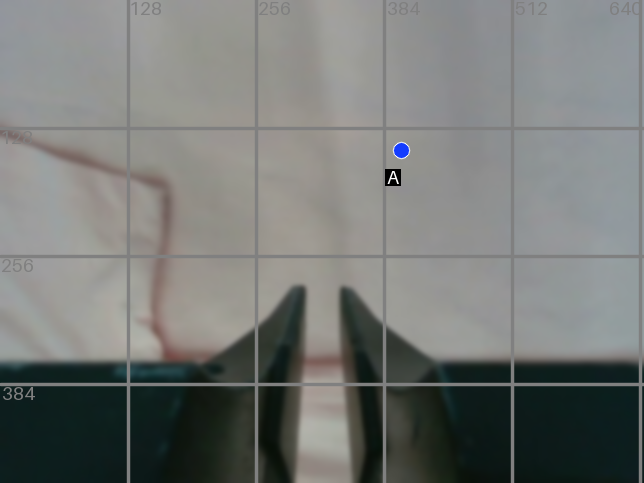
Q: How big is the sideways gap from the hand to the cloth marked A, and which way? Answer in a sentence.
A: It's 4 cm right.
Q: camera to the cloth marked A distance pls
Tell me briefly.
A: Looks like 21 cm.
